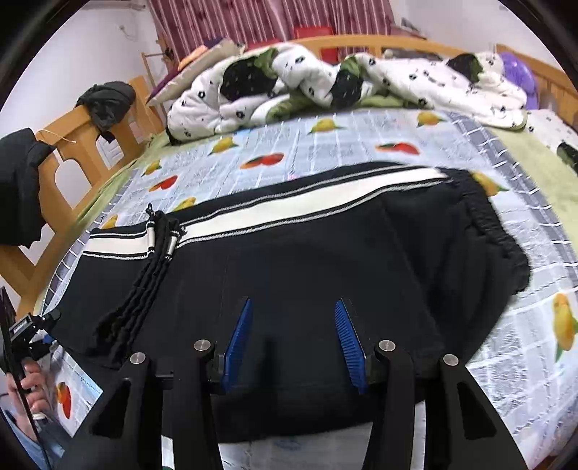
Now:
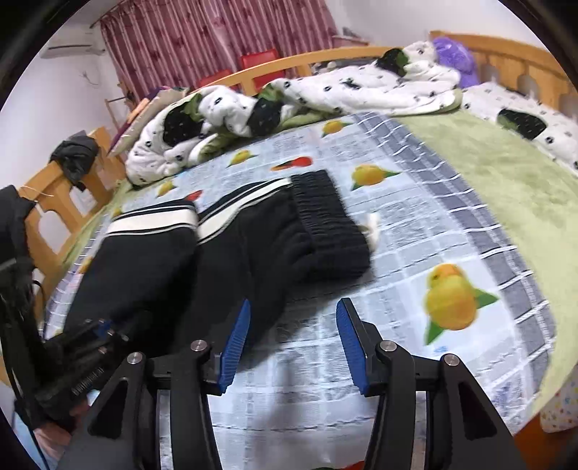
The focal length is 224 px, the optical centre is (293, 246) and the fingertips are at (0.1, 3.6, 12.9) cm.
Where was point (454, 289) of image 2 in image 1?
[565, 316]
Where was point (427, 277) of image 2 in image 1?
[551, 304]
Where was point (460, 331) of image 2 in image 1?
[567, 352]
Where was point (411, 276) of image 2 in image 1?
[542, 300]
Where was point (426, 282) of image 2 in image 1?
[551, 308]
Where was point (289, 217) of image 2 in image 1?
[466, 216]
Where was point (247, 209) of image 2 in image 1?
[393, 193]
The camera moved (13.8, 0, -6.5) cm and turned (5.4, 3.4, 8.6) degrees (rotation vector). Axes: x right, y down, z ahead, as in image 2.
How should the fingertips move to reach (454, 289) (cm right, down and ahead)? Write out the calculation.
Match in image 1: (565, 316)
Lens distortion: too large to triangulate
Depth: about 15.1 cm
Right of the camera: about 13.7 cm
Down from the camera: about 3.6 cm
From the fingertips = (right, down, depth) - fingertips = (13.7, 3.6, 15.1) - (0.1, 3.6, 12.9) = (13.6, 0.0, 2.2) cm
Between the fingers? no
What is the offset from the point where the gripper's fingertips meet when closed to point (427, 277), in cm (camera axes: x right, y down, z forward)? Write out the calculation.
Match in image 1: (551, 304)
Lens distortion: too large to triangulate
Depth: about 17.1 cm
Right of the camera: about 11.9 cm
Down from the camera: about 2.7 cm
From the fingertips = (right, down, depth) - fingertips = (11.9, 2.7, 17.1) - (0.1, 3.6, 12.9) = (11.8, -0.9, 4.2) cm
Between the fingers? no
